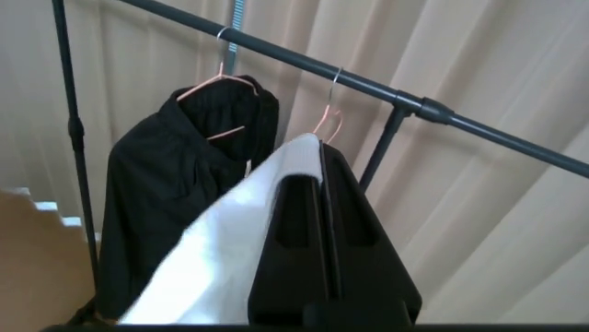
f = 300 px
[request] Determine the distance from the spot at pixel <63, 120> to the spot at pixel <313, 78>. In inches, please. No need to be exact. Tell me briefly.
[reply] Close to 38 in.
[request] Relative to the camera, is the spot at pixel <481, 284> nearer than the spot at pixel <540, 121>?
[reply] no
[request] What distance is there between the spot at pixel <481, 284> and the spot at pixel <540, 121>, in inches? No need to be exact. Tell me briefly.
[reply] Approximately 19 in.
